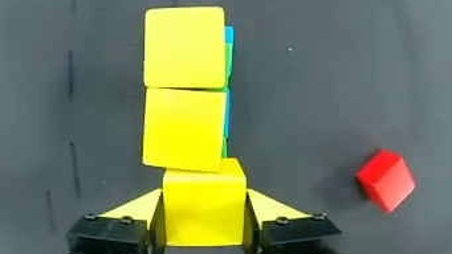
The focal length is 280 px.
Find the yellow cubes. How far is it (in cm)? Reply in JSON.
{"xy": [184, 45], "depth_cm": 10.2}
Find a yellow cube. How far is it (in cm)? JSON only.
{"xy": [204, 208], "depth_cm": 10.1}
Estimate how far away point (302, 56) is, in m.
0.186
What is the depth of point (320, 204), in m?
0.183
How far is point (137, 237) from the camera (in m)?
0.067
